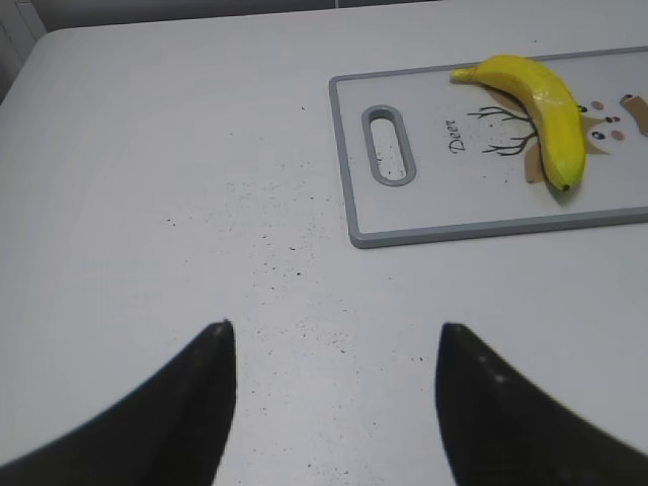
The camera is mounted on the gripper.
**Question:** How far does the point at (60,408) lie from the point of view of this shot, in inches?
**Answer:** 13.1

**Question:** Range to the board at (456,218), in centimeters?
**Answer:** 40.8

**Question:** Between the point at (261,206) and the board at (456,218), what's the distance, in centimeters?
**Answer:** 16.6

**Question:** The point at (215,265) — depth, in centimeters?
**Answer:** 39.9

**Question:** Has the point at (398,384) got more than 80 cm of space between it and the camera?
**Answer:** No.

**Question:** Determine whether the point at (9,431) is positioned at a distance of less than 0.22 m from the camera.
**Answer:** No.

